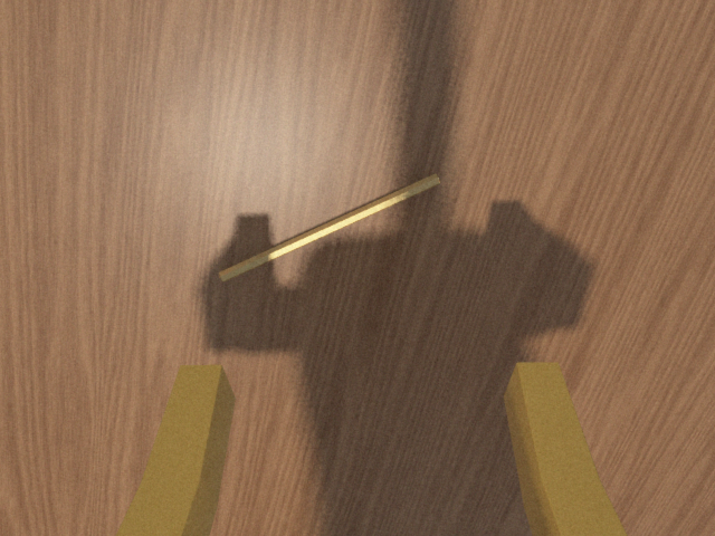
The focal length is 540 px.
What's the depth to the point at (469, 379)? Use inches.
8.8 inches
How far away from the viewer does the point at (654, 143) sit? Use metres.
0.188 metres
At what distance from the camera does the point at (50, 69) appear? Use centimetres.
16.4 centimetres
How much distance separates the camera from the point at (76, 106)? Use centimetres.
16.9 centimetres
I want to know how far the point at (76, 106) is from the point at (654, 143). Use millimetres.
191 millimetres
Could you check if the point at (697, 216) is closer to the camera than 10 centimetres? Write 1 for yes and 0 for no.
0
